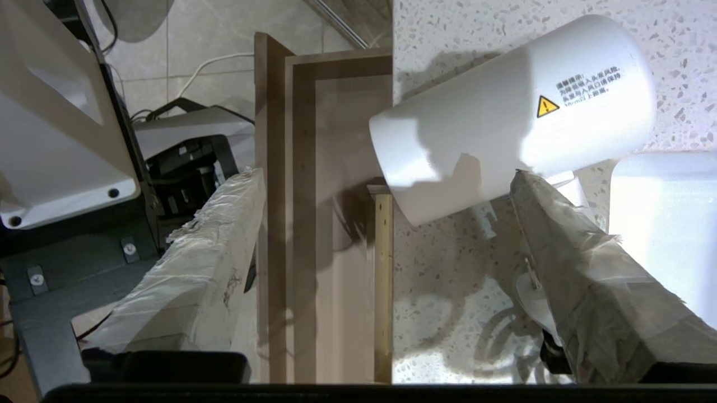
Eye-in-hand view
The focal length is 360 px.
1. Which is nearer to the camera, would you say: the point at <68, 251> or the point at <359, 199>? Answer in JSON.
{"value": "point at <68, 251>"}
2. Distance of the point at <650, 163> from the lens? (Unit: inches) Answer in JSON.
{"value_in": 8.3}
3. Compute the depth of the point at <434, 199> in camera coordinates. (Unit: inches) Answer in JSON.
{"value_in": 7.4}
4. Camera-to-drawer near <330, 224> range? (Unit: inches) Answer in JSON.
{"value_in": 32.3}
5. Compared with the point at <509, 256>, is the point at <71, 260> farther from the camera? Answer in JSON.
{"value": true}
6. Camera distance of the point at <150, 228>? (Unit: inches) Answer in JSON.
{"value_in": 17.0}
7. What is the Euclidean distance between the point at <509, 256> and the drawer near <330, 224>? (Unit: inches) Answer in JSON.
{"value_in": 24.1}
